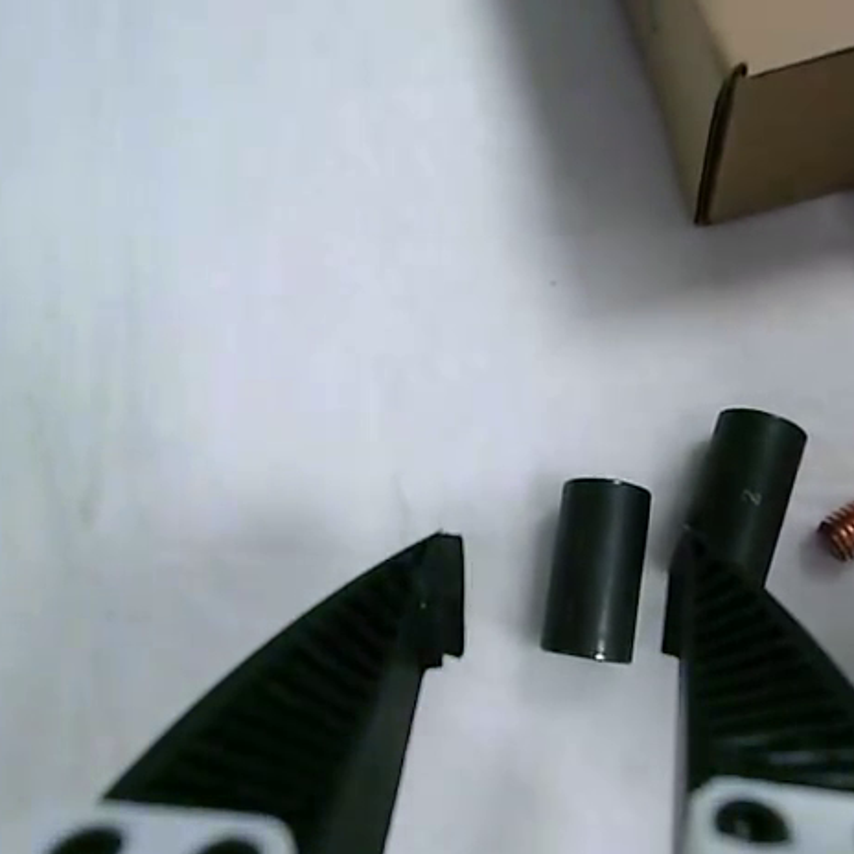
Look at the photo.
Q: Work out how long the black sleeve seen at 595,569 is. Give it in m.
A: 0.033 m
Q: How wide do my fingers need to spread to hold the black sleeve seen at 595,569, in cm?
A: 1.7 cm
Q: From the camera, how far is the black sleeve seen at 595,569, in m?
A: 0.156 m
